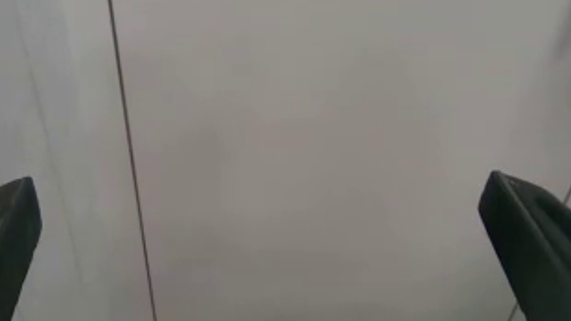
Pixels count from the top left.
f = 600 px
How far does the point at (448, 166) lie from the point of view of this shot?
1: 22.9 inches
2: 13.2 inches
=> 1
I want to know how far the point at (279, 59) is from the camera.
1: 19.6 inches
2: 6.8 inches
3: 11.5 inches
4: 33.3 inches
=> 1
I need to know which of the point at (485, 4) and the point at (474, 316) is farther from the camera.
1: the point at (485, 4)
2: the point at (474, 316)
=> 2
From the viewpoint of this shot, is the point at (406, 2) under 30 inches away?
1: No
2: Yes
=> 2
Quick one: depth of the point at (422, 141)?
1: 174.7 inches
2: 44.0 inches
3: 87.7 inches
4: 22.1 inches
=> 4
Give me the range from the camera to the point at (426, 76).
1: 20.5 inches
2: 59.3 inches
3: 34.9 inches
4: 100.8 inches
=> 1
